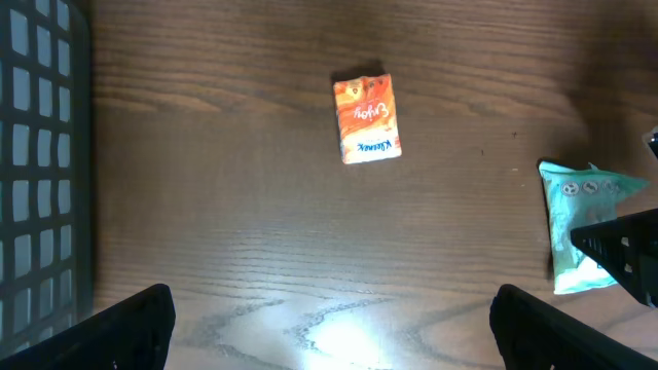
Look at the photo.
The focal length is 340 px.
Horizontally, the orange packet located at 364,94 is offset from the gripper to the right.
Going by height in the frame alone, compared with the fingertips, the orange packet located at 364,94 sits higher.
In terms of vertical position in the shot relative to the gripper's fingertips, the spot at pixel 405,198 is further up.
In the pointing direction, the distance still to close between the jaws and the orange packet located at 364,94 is 23 cm.
